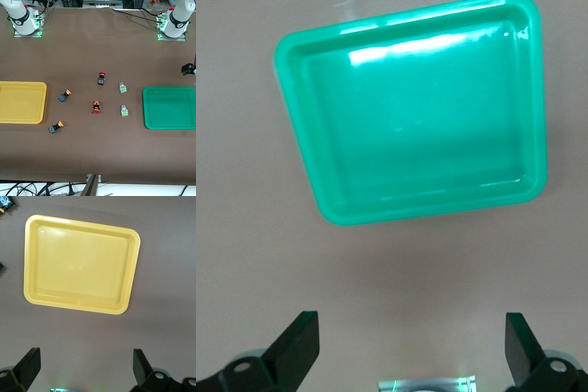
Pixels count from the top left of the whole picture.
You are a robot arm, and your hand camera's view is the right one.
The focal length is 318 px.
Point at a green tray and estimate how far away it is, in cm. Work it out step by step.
Pixel: (414, 214)
Edge pixels: (293, 128), (543, 95)
Size in the image = sqrt((543 - 293)^2 + (128 - 95)^2) = 252 px
True size: about 32.9 cm
Depth = focal length * true size / size in the image = 318 * 32.9 / 252 = 41.5 cm
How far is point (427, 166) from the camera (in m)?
0.46
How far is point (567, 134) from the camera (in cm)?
44.1
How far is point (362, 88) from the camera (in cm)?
42.2
